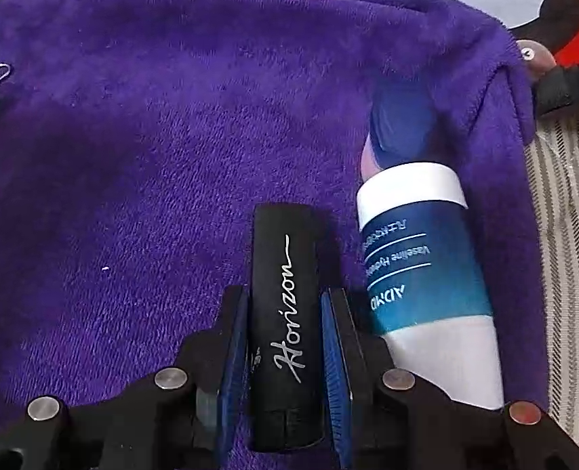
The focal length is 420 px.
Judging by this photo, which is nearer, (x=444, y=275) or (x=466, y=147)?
(x=444, y=275)

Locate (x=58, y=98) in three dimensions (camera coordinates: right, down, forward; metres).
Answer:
(-0.113, -0.064, 0.173)

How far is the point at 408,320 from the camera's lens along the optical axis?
0.338 feet

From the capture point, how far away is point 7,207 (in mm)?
148

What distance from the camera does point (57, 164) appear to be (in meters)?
0.16

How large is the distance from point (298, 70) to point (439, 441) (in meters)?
0.16

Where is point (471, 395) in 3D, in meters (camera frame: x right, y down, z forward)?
(0.045, 0.041, 0.092)

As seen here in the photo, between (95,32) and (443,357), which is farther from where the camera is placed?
(95,32)

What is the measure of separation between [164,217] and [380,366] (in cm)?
9.7

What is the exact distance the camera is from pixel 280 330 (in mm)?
116

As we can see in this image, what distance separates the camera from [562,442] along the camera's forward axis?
56 millimetres

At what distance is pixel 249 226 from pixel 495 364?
0.09 meters

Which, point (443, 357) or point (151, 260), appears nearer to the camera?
point (443, 357)

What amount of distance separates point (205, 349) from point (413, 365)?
0.05 m

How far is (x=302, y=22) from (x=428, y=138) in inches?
3.17

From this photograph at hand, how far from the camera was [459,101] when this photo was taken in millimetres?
157

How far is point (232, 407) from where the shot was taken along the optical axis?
8.1 centimetres

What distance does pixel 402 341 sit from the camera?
0.10 meters

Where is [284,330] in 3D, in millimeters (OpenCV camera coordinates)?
(-1, 27, 116)

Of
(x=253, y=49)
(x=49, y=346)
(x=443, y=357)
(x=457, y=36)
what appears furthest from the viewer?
(x=253, y=49)

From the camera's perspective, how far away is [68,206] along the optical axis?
149 millimetres

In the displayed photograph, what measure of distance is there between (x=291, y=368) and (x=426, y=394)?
1.80 inches

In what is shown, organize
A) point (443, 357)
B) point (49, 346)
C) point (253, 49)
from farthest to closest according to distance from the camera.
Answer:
point (253, 49), point (49, 346), point (443, 357)
